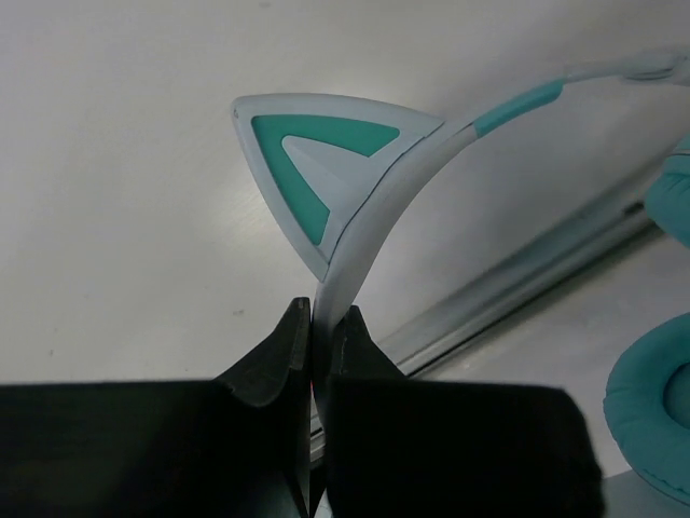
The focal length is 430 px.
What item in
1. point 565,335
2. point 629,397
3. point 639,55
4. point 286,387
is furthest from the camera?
point 565,335

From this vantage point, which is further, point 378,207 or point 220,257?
point 220,257

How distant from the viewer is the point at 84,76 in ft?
0.944

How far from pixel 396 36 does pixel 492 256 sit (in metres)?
0.151

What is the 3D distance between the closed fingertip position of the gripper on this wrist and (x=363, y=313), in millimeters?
165

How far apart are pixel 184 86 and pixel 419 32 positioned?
0.508 feet

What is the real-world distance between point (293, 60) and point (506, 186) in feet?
0.510

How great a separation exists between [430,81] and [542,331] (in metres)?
0.182

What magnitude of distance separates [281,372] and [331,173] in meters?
0.054

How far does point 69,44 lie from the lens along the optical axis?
28.2cm

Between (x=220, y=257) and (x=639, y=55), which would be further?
(x=220, y=257)

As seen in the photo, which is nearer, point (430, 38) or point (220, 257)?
point (430, 38)

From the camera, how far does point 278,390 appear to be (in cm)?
7.1

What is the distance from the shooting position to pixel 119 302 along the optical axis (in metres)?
0.343

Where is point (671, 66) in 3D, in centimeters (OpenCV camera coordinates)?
(18.2, -11.0, 23.4)

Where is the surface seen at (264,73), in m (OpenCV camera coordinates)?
(-0.051, -0.121, 0.269)

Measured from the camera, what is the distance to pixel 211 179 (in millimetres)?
297

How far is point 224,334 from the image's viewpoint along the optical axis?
1.105 feet

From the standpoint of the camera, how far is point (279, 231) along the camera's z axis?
30.2 centimetres

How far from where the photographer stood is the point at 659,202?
0.136 m

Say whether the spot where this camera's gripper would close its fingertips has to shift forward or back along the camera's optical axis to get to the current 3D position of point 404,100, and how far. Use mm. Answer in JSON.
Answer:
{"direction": "forward", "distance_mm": 112}

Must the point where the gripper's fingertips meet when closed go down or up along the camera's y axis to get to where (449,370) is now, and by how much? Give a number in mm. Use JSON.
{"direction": "down", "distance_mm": 63}

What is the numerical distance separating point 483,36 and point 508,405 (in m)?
0.262

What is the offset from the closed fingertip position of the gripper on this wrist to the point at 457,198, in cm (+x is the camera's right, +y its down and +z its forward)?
(7.9, -5.9, 12.6)

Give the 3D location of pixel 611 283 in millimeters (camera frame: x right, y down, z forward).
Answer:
(173, 13, 272)

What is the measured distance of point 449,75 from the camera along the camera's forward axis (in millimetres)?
253

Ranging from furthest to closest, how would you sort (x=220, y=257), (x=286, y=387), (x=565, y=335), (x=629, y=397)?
1. (x=220, y=257)
2. (x=565, y=335)
3. (x=629, y=397)
4. (x=286, y=387)
